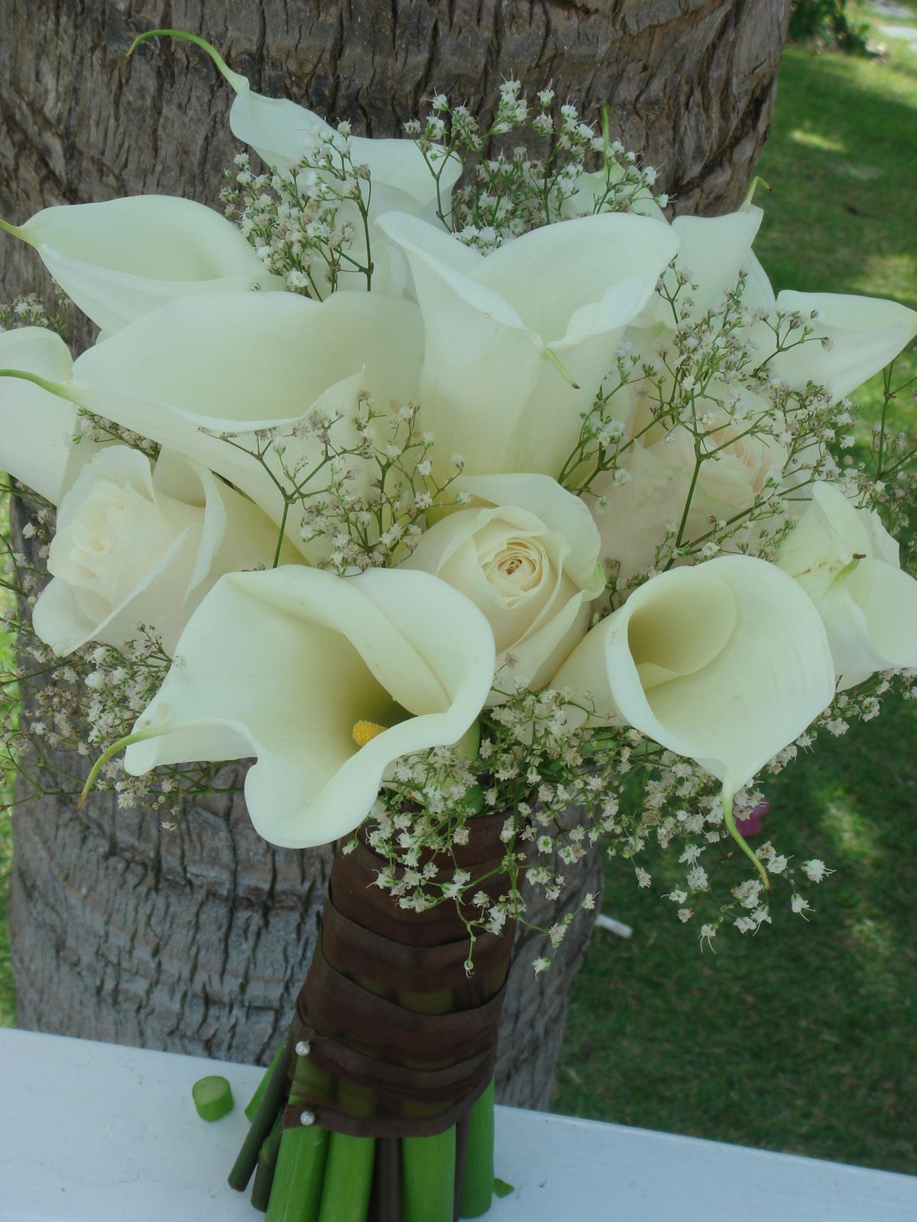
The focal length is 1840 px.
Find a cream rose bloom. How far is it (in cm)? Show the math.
Pixel: (144, 549)
Endpoints: (34, 615), (238, 495)
Apparent size = √((238 − 34)² + (615 − 495)²) = 237 px
Actual size ≈ 7.4 cm
Distance = focal length × actual size / apparent size = 1840 × 7.4 / 237 = 57.5 cm
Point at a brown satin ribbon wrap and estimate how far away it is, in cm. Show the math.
Pixel: (399, 1003)
Endpoints: (358, 1136), (472, 820)
Apparent size = √((472 − 358)² + (1136 − 820)²) = 336 px
Actual size ≈ 12.0 cm
Distance = focal length × actual size / apparent size = 1840 × 12.0 / 336 = 65.7 cm
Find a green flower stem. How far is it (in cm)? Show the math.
Pixel: (262, 1120)
Endpoints: (236, 1191), (291, 1034)
Apparent size = √((291 − 236)² + (1191 − 1034)²) = 166 px
Actual size ≈ 6.4 cm
Distance = focal length × actual size / apparent size = 1840 × 6.4 / 166 = 70.9 cm
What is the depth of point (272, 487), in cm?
56.1
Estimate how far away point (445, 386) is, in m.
0.557
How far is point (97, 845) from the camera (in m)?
0.888
